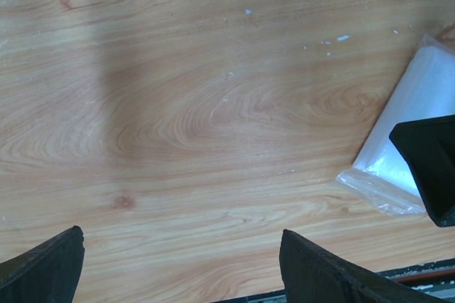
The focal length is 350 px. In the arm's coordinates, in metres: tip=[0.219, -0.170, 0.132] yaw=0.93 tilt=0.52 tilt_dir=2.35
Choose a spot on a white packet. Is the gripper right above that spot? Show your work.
White packet: at (446, 86)
Spot straight below the gripper: (165, 159)
Error right in the image ≈ 0.196 m
Error up in the image ≈ 0.056 m
Image right, in the arm's axes = (cos(yaw), sin(yaw)) = (cos(0.93), sin(0.93)) = (0.598, 0.802)
Image up, in the arm's axes = (-sin(yaw), cos(yaw)) = (-0.802, 0.598)
Move = error right × image right + error up × image up = 0.196 × (0.598, 0.802) + 0.056 × (-0.802, 0.598) = (0.072, 0.191) m
New position = tip + move = (0.219, -0.170) + (0.072, 0.191) = (0.291, 0.021) m
Length of the move = √(0.072² + 0.191²) = 0.204 m
Lined up (within 0.02 m)? 0.204 ≥ 0.02, so no
